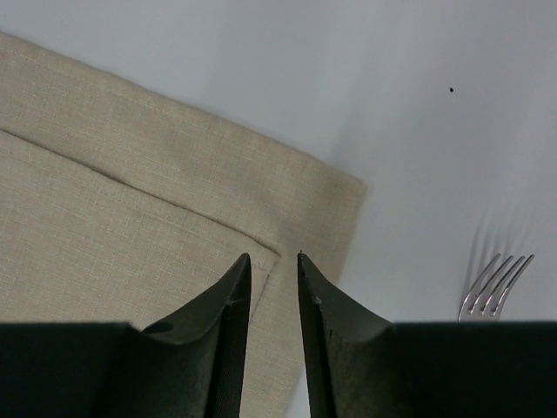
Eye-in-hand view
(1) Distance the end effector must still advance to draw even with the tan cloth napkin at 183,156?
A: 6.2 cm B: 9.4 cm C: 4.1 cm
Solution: A
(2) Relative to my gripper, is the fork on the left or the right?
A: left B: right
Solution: B
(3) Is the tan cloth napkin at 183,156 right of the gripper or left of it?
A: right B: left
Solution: B
